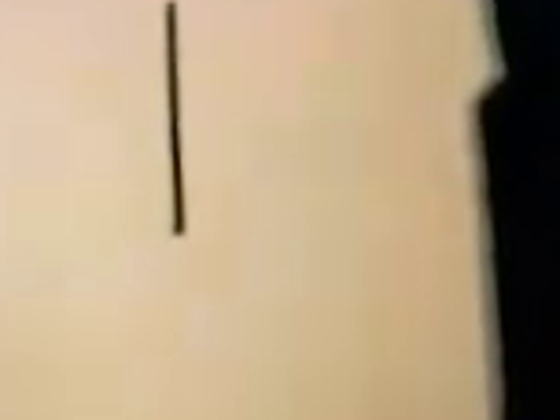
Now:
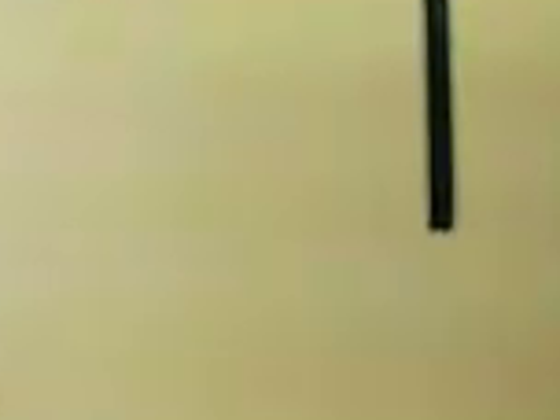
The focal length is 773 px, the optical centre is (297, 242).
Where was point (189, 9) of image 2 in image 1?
[53, 89]
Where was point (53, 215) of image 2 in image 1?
[0, 258]
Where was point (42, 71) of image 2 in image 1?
out of view
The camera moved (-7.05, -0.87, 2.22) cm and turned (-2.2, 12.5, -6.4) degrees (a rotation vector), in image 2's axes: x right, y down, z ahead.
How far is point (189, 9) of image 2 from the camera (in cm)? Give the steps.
Same point in image 1: (53, 89)
Lens distortion: too large to triangulate
Depth by eye ≈ 13.6 cm
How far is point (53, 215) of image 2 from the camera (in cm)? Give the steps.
Same point in image 1: (0, 258)
Lens distortion: too large to triangulate
Depth by eye ≈ 15.4 cm
